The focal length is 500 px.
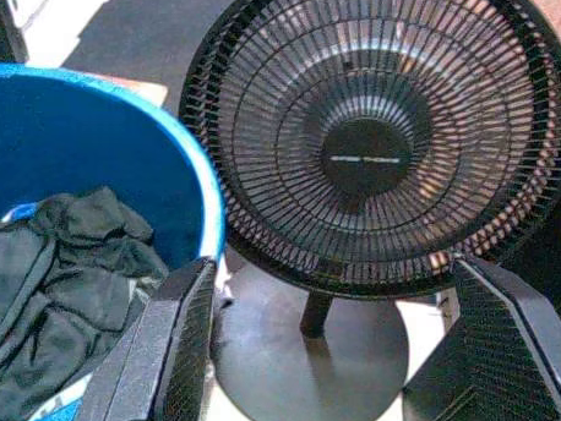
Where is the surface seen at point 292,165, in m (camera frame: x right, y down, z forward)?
(0.011, -0.041, 0.467)

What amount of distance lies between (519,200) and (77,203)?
404 millimetres

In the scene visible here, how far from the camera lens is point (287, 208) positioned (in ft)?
1.626

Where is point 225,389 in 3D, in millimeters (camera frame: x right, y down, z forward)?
(-85, 282, 783)

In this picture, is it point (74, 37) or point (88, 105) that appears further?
point (74, 37)

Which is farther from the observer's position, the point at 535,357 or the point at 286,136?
the point at 286,136

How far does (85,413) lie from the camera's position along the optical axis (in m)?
0.070

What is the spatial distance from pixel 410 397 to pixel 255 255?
0.424m

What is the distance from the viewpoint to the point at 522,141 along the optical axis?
42.4cm

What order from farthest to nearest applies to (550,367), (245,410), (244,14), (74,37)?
(74,37) > (245,410) > (244,14) > (550,367)

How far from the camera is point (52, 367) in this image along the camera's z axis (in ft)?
1.248

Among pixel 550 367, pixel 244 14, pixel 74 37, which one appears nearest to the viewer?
pixel 550 367

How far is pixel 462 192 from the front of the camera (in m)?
0.463

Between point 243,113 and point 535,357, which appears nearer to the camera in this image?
point 535,357

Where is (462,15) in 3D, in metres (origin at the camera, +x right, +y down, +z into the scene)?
(0.140, -0.150, 0.379)

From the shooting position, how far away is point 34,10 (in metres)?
1.226

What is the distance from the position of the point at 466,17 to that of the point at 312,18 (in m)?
0.117

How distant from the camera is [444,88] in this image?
412 millimetres

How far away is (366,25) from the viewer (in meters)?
0.391

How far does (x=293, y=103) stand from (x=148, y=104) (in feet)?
0.403

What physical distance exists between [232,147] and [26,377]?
0.251m

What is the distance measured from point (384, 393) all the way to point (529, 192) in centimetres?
48.3

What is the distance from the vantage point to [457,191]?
46.3cm
